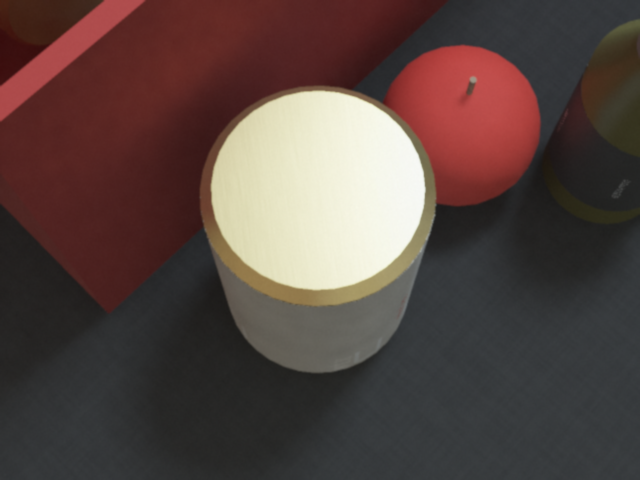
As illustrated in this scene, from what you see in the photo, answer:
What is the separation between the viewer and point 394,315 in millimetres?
365

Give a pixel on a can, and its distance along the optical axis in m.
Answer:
(317, 224), 0.310 m

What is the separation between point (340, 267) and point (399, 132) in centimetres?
4.8

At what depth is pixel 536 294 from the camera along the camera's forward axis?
417mm

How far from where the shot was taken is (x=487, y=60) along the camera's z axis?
15.36 inches

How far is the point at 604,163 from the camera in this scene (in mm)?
378

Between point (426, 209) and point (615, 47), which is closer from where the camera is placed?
point (426, 209)

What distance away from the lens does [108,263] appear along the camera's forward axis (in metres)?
0.375

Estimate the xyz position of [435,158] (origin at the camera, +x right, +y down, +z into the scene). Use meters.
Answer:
(0.044, -0.031, 0.384)

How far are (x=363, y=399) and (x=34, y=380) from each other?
13.2 cm

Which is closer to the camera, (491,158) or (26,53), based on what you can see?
(491,158)

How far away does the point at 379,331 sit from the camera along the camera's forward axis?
0.368 meters

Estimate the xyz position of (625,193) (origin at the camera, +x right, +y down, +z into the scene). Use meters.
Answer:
(0.119, -0.018, 0.394)

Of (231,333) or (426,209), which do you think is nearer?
(426,209)

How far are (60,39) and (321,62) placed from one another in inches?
5.91

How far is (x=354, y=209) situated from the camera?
312 millimetres

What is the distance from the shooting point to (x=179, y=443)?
1.303 feet

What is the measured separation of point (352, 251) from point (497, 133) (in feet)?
0.336
